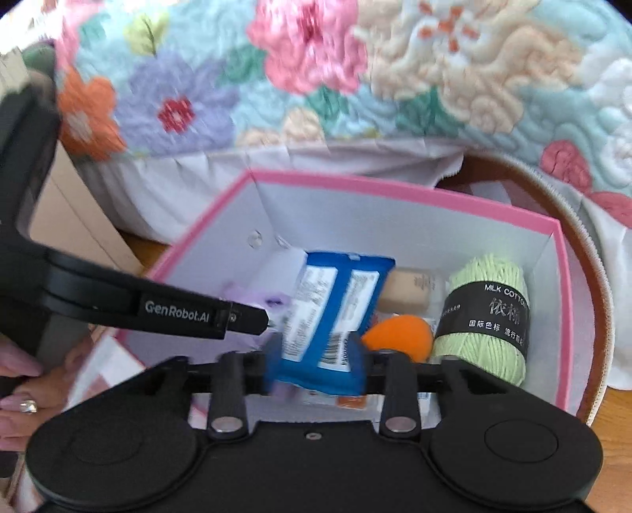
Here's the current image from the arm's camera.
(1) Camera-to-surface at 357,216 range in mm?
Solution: 259
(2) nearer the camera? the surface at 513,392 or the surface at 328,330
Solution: surface at 513,392
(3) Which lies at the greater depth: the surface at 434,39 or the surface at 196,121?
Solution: surface at 196,121
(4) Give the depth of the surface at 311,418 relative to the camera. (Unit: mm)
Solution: 205
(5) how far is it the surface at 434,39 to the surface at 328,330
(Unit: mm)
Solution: 219
